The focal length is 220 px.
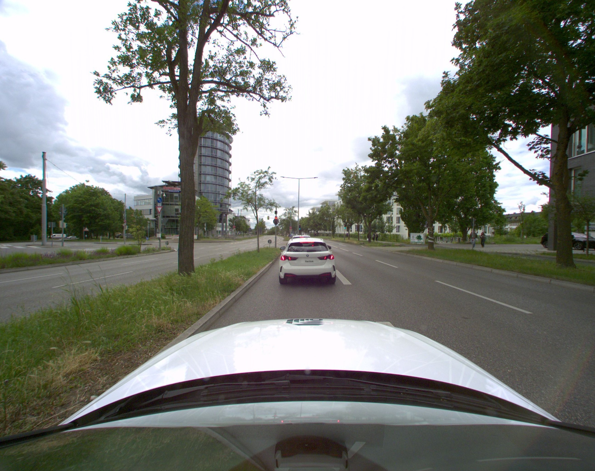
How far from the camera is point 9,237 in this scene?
1925 inches

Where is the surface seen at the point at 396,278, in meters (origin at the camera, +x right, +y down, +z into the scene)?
(3.25, 1.50, 7.63)

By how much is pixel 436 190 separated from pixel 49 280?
2230 cm

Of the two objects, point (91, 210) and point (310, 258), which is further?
point (91, 210)

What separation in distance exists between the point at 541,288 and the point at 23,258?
21348mm

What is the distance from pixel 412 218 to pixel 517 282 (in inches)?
1046

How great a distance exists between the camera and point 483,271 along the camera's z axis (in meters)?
8.91

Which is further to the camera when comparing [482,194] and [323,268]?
[482,194]

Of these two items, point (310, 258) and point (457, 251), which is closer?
point (310, 258)

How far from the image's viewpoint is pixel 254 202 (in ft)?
51.4

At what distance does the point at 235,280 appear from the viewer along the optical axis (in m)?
6.53

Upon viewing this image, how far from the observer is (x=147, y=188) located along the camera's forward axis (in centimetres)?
7982

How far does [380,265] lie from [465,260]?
3.99 meters

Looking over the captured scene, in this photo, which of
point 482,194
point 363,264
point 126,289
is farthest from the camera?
point 482,194

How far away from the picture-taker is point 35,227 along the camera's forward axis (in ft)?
201

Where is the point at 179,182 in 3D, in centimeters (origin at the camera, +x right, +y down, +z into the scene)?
(-354, -148, 647)

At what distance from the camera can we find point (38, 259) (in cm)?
1193

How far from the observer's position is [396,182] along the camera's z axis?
754 inches

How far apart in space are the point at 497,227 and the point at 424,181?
113 ft

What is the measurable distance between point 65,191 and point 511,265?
268 feet

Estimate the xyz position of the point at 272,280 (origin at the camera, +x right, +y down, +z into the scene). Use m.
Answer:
(-1.02, 1.56, 7.64)

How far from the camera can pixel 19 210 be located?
1733 inches

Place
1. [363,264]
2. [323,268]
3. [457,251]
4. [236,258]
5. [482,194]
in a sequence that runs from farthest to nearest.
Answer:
[482,194]
[457,251]
[236,258]
[363,264]
[323,268]
